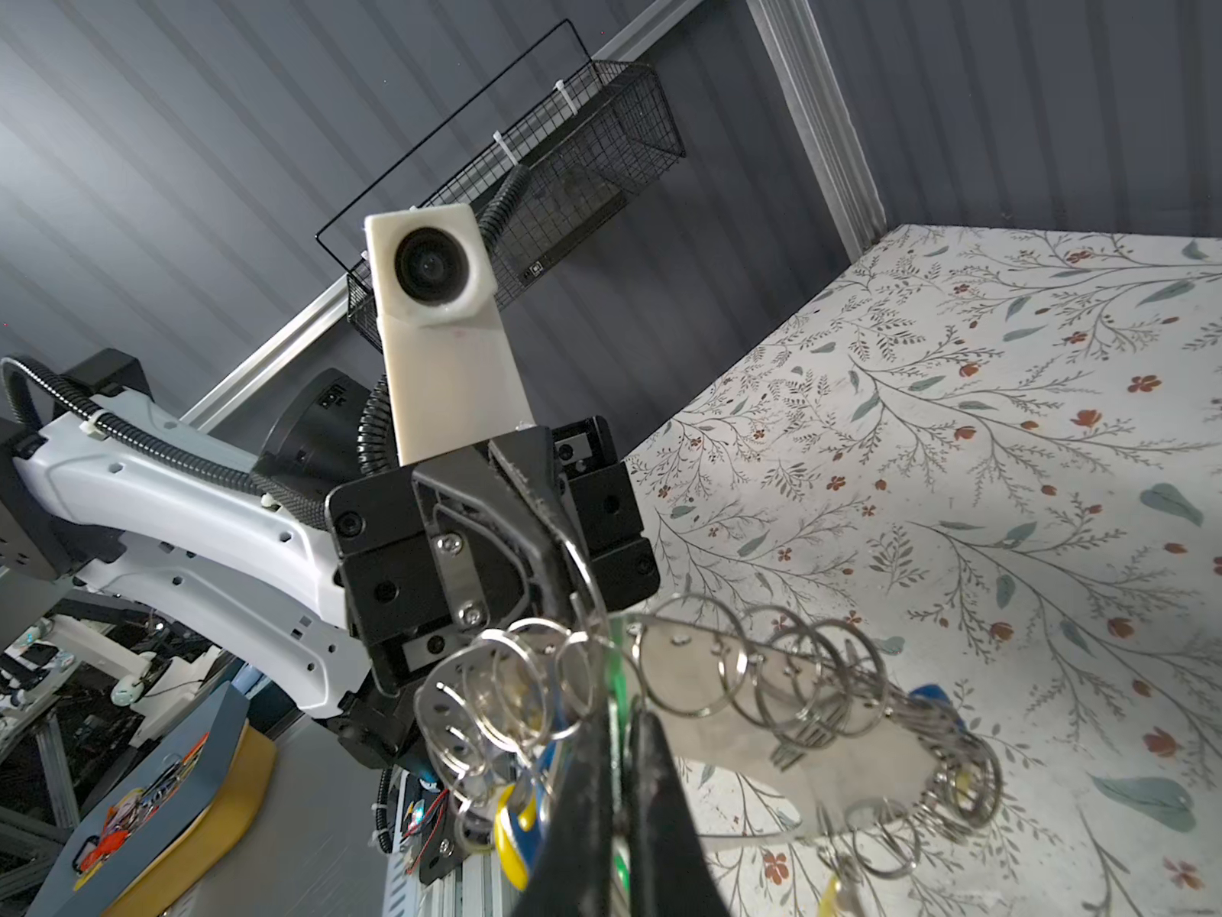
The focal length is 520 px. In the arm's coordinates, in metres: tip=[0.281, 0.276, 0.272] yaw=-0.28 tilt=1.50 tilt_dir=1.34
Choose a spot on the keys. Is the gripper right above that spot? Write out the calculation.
Keys: at (617, 675)
Where the gripper would land: (618, 740)
Gap right in the picture ≈ 0.006 m
Gap up in the picture ≈ 0.006 m
Picture right, in the arm's axes = (cos(yaw), sin(yaw)) = (cos(-0.28), sin(-0.28)) = (0.961, -0.276)
Picture up, in the arm's axes = (-sin(yaw), cos(yaw)) = (0.276, 0.961)
Move = gap right × picture right + gap up × picture up = 0.006 × (0.961, -0.276) + 0.006 × (0.276, 0.961) = (0.007, 0.004) m
Target = tip + move = (0.281, 0.276) + (0.007, 0.004) = (0.288, 0.280) m
Length of the move = √(0.007² + 0.004²) = 0.008 m
Lined up (within 0.02 m)? 0.008 < 0.02, so yes
